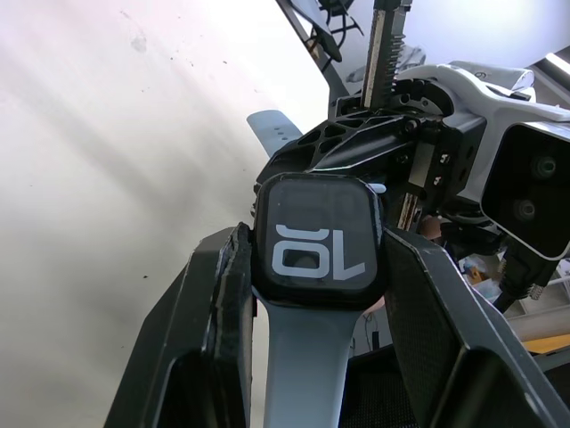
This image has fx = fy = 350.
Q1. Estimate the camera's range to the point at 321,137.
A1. Roughly 12.7 centimeters from the viewpoint.

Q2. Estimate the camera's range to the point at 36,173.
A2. Roughly 14.2 centimeters from the viewpoint.

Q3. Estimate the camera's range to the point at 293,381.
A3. Roughly 9.1 centimeters from the viewpoint.

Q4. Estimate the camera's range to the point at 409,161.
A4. Roughly 14.7 centimeters from the viewpoint.

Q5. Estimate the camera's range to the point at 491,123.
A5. Roughly 14.3 centimeters from the viewpoint.

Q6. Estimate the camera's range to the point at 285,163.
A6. Roughly 13.5 centimeters from the viewpoint.

